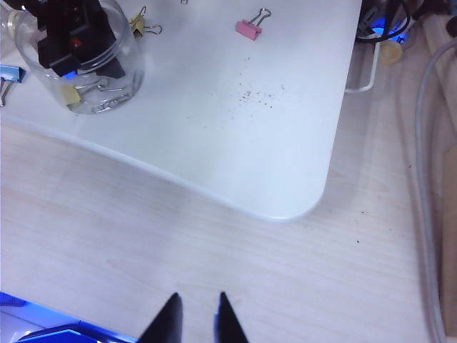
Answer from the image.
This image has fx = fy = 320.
(1) gripper-frame offset to the pink clip at [250, 27]?
a: right 0.9 inches, then up 1.0 inches, then forward 13.3 inches b: left 0.9 inches, then up 1.0 inches, then forward 13.3 inches c: left 0.9 inches, then down 1.0 inches, then forward 13.3 inches d: right 0.9 inches, then down 1.0 inches, then forward 13.3 inches
Solution: a
